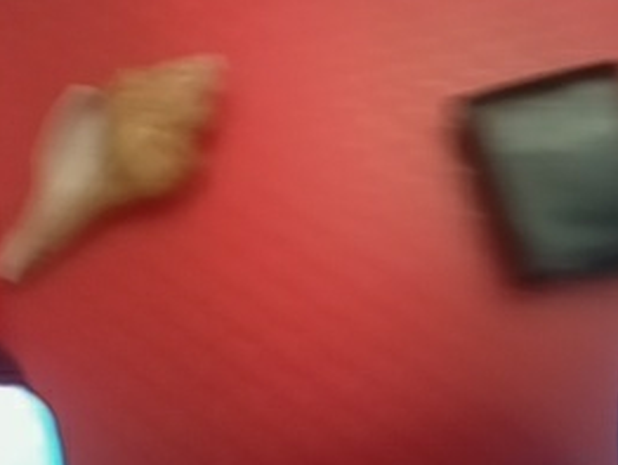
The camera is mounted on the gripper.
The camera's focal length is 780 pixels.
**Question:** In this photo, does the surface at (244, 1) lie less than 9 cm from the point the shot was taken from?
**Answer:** no

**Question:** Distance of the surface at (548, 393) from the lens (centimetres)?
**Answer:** Close to 19.8 cm.

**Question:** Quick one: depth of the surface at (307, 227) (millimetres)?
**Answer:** The camera is 209 mm from the surface at (307, 227).

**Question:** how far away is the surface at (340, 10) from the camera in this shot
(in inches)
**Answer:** It's roughly 8.3 in from the lens.

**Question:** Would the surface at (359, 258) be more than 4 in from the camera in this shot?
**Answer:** yes

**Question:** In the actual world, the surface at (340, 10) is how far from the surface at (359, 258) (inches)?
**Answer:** Looks like 2.7 in.

